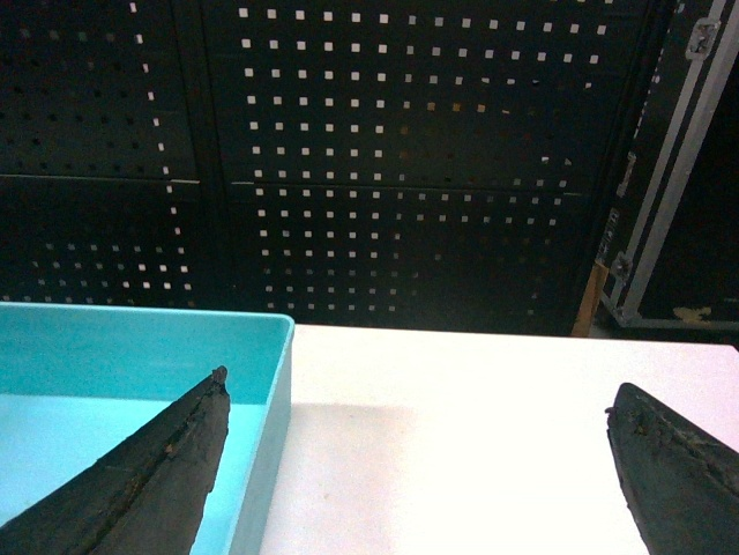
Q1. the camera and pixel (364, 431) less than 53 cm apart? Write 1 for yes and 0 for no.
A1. 1

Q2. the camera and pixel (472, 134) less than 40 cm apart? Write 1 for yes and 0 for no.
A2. 0

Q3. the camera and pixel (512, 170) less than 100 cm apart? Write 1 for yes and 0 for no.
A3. 1

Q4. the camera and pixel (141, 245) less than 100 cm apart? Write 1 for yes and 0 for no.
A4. 1

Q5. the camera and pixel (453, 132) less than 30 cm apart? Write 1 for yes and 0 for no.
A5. 0

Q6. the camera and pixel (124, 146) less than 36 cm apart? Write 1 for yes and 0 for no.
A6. 0

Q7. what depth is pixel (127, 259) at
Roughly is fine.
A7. 81 cm

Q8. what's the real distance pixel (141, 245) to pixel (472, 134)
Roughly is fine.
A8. 58 cm

